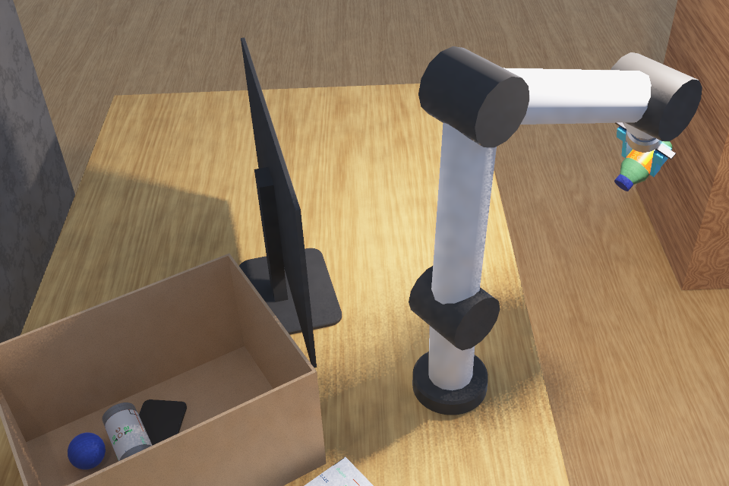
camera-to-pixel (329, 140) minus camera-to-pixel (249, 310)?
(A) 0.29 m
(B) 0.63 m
B
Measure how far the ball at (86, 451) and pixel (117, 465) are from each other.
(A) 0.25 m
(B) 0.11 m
A
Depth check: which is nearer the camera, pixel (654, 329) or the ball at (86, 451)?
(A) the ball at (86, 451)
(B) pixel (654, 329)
A
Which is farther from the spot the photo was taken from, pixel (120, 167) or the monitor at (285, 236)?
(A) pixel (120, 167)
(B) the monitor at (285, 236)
A
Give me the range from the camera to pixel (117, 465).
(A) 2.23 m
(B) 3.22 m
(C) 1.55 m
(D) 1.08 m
D
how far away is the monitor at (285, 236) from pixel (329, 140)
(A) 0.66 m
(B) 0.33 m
A
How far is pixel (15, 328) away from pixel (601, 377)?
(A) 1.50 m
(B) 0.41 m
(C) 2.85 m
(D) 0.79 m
A
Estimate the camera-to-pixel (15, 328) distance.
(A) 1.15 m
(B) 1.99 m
B
